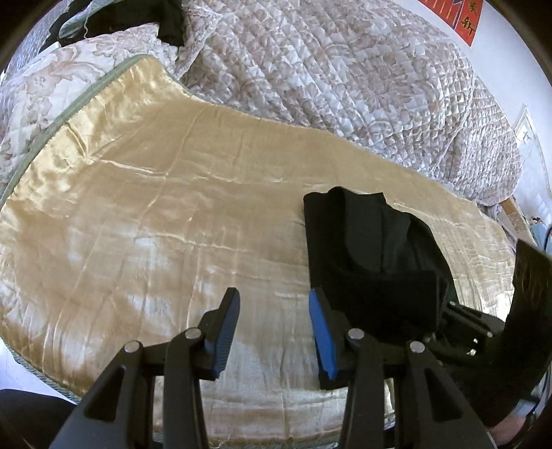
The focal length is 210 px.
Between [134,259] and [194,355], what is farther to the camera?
[134,259]

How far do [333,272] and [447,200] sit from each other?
499 millimetres

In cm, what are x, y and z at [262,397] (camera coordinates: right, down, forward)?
(-0.7, 10.8, 11.2)

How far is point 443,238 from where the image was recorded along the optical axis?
0.307 m

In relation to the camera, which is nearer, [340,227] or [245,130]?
[340,227]

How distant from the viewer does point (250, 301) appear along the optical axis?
0.508 ft

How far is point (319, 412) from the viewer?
0.113 meters

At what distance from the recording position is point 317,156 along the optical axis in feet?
1.084

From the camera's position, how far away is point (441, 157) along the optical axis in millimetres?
510

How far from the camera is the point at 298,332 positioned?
150mm

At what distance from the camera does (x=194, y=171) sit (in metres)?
0.221

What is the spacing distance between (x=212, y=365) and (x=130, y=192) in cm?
18.7

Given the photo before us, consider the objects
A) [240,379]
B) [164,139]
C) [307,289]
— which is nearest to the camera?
[240,379]

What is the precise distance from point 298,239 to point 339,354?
149 millimetres

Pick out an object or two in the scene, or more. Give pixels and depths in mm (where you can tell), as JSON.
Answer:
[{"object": "pants", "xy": [373, 256]}, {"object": "floral quilt", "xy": [345, 69], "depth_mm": 388}, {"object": "cream satin blanket", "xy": [145, 193], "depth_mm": 180}]

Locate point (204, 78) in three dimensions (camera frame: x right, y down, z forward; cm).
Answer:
(-16.7, -38.3, 39.1)

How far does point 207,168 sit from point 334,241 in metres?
0.165

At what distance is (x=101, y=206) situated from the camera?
0.153m
